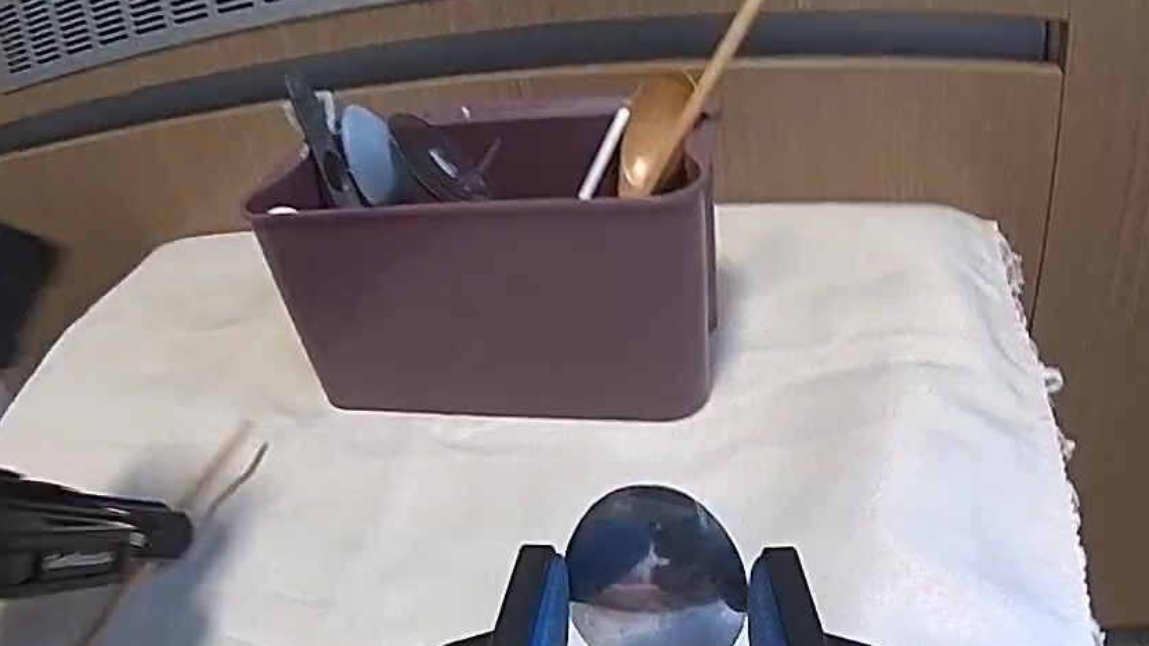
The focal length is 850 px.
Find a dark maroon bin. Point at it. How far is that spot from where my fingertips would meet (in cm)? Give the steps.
Where the fingertips would meet: at (663, 585), depth ≈ 12.9 cm
Dark maroon bin: at (534, 300), depth ≈ 31.5 cm
Ahead = object depth − fingertip depth = 31.5 − 12.9 = 18.6 cm
Right of the fingertips ≈ -4.6 cm
Down from the fingertips ≈ -5.5 cm
Straight-line distance = √(ahead² + right² + down²) = √(18.6² + (-4.6)² + (-5.5)²) = 19.9 cm
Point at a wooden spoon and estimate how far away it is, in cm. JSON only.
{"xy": [664, 112], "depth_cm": 32.9}
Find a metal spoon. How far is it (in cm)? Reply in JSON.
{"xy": [657, 574], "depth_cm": 11.4}
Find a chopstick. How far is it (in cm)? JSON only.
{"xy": [89, 643], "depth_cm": 26.5}
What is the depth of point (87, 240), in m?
0.573
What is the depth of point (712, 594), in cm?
11.7
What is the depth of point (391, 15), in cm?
44.6
